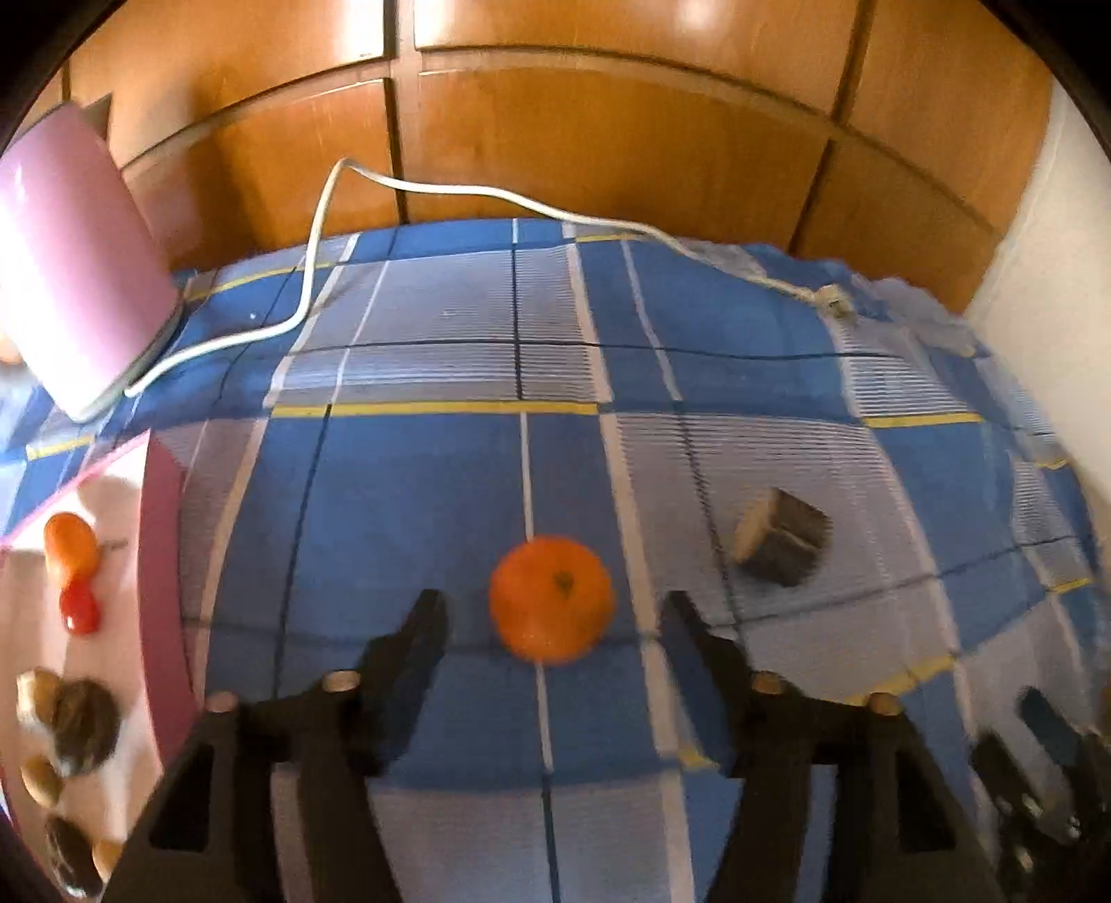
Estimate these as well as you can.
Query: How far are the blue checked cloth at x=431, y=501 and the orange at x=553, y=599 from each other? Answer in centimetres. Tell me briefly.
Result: About 7.2 cm apart.
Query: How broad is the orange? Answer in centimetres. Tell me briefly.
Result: Around 3.7 cm across.
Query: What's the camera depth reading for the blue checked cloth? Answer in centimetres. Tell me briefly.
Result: Around 16.1 cm.
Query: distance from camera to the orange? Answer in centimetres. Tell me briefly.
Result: 11.3 cm, roughly.
